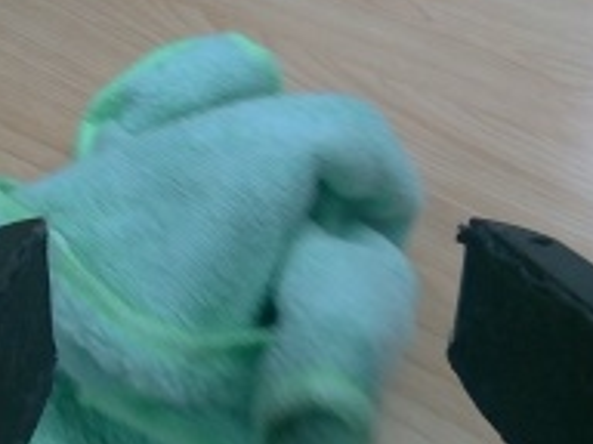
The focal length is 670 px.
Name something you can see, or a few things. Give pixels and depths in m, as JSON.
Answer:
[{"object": "cloth", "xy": [223, 303], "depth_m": 0.141}]

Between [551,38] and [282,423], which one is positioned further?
[551,38]

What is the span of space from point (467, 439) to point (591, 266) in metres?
0.104

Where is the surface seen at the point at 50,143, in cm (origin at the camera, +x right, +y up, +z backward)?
(-9.0, 2.9, -23.6)

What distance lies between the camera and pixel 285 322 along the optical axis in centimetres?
13.7

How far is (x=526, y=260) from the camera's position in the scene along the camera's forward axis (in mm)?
90

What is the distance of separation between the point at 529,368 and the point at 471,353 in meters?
0.013

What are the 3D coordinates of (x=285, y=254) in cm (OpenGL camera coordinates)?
(-0.3, -0.7, -14.5)

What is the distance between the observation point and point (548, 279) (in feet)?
0.281

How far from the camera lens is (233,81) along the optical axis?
0.629 feet

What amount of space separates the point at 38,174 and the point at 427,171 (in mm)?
136

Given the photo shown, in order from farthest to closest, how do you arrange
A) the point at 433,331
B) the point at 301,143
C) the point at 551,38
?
the point at 551,38 → the point at 433,331 → the point at 301,143

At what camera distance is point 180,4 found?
11.87 inches

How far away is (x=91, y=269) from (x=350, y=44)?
0.598ft

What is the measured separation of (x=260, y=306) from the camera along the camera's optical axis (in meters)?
0.143

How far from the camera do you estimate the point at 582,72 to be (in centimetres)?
28.8

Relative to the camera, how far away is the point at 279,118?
15.6cm

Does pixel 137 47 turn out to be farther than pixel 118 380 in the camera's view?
Yes
